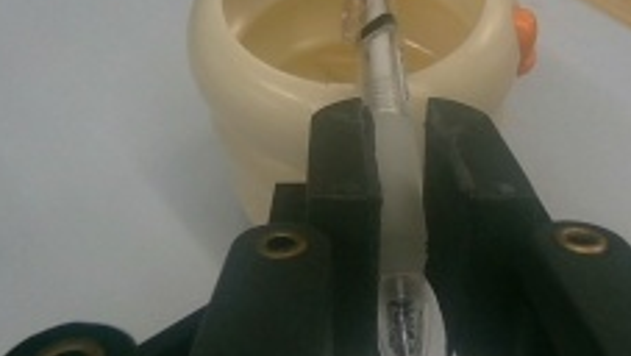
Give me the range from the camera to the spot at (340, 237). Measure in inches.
3.1 inches
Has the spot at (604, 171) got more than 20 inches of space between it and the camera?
no
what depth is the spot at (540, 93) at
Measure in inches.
10.9 inches
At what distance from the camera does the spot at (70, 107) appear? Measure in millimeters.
291 millimeters
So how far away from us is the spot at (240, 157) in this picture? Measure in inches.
7.6 inches
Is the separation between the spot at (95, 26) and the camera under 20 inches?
yes
